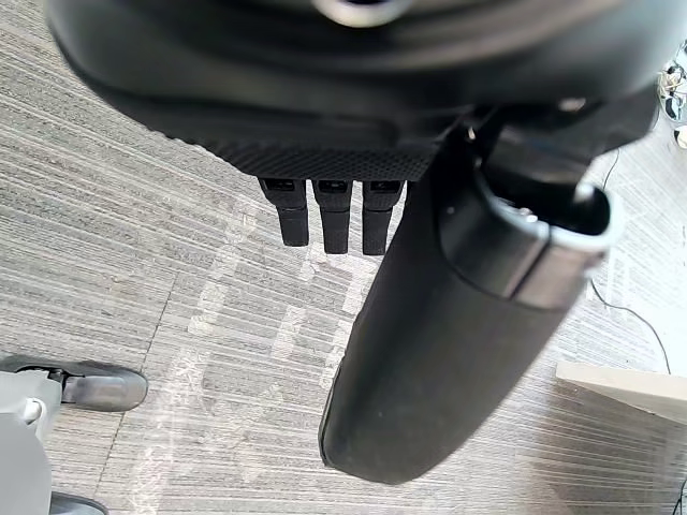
<question>Which is farther from the spot the photo was taken from, the point at [347, 469] or the point at [178, 147]? Reply in plain English.</question>
<answer>Between the point at [347, 469] and the point at [178, 147], the object deeper in the scene is the point at [178, 147].</answer>
<question>Range to the point at [169, 184]? Give it in mm. Reply in plain English.</question>
<answer>The range from the camera to the point at [169, 184] is 563 millimetres.</answer>
<question>distance camera the point at [100, 157]
Give it in mm. Reply in plain English.</question>
<answer>From where the picture was taken, the point at [100, 157] is about 516 millimetres away.</answer>
<question>What distance is the point at [367, 489] from the camera at? Give it in mm. Reply in plain English.</question>
<answer>Relative to the camera, the point at [367, 489] sits at a depth of 738 millimetres.</answer>
<question>depth of the point at [312, 160]
Give it in mm. Reply in plain English.</question>
<answer>The range from the camera to the point at [312, 160] is 72 millimetres.</answer>
<question>How far back from the lens is the point at [240, 406]? Give it in mm. Reply in plain English.</question>
<answer>The picture puts the point at [240, 406] at a depth of 616 millimetres.</answer>
